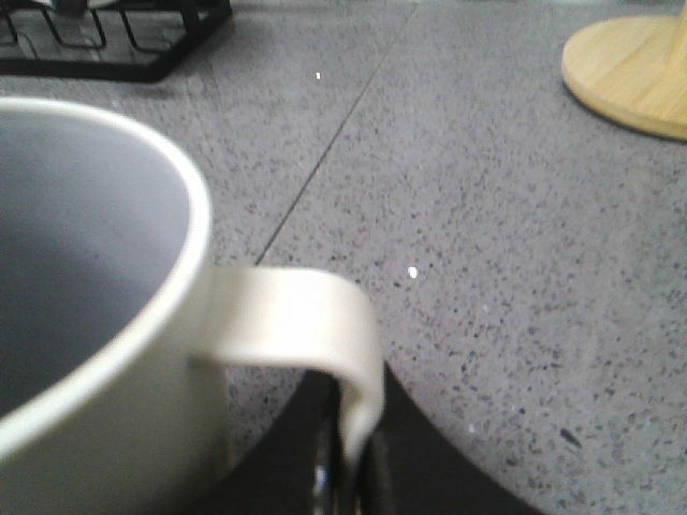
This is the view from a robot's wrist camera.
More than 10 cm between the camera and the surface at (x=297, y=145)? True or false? True.
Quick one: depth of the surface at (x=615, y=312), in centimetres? I'd say 18.7 cm.
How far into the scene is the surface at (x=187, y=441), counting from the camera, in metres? It's 0.079 m away.
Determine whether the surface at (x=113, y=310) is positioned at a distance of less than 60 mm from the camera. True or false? False.
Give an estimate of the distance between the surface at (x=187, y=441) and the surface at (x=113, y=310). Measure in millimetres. Approximately 50 mm.
